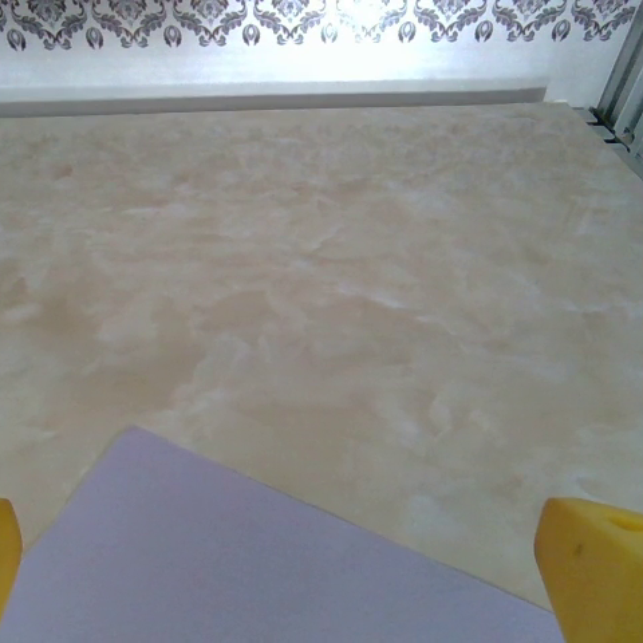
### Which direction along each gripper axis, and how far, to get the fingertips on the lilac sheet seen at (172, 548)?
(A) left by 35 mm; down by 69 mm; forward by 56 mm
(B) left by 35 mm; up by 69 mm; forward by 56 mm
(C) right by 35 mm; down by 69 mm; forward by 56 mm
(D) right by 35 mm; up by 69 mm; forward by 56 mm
(A) left by 35 mm; down by 69 mm; forward by 56 mm

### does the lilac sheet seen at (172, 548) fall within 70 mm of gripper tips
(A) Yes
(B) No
(B) No

